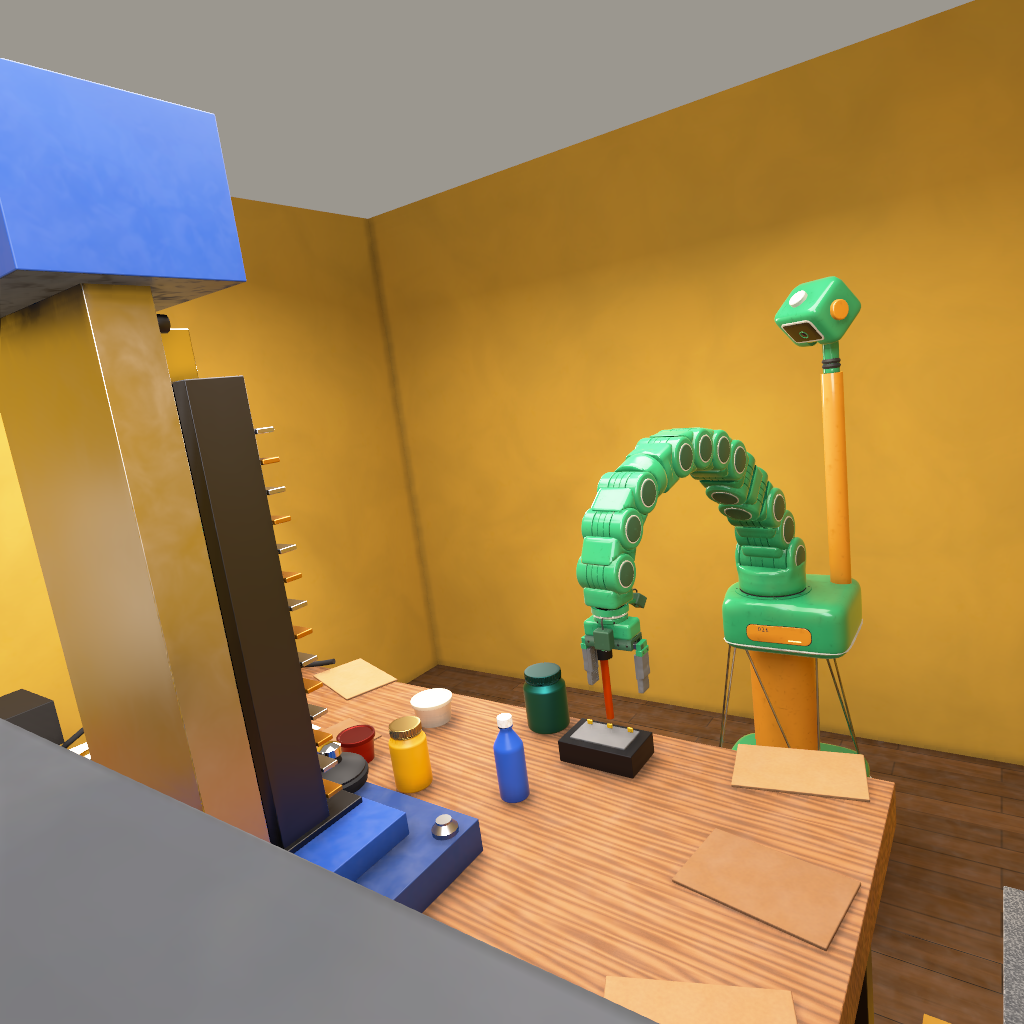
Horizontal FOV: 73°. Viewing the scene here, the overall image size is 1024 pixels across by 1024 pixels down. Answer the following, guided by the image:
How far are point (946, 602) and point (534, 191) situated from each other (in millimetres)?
2243

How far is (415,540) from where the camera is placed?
3.731m

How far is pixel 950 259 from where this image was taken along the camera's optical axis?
7.023ft

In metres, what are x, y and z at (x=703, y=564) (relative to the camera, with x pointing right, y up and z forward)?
(0.793, -0.217, 2.834)

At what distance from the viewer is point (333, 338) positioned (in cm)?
327.3

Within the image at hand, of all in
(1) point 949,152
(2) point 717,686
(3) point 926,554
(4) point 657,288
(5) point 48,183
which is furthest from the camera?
(2) point 717,686

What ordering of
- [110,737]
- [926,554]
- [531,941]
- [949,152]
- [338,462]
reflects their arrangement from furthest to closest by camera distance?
1. [338,462]
2. [926,554]
3. [949,152]
4. [110,737]
5. [531,941]

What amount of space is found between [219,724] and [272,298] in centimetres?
251.2

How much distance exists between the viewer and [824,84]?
2.227 meters

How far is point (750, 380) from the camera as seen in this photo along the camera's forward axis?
256.5 centimetres

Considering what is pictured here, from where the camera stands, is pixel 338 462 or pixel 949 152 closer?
pixel 949 152

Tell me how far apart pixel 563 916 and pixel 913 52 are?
2.534 metres

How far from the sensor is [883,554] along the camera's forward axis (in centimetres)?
243.7

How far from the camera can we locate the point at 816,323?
1616 millimetres

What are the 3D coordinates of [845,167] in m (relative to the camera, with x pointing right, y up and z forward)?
(1.093, 1.129, 2.245)

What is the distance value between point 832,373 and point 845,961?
51.09 inches

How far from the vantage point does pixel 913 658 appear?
2457mm

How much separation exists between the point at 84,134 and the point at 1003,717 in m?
2.888

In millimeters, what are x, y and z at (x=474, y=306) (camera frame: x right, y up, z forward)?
(-175, 960, 3199)

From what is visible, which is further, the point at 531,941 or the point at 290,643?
the point at 290,643

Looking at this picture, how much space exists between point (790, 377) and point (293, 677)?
210.3 cm

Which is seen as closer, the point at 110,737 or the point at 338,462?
the point at 110,737

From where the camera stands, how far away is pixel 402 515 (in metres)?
3.650
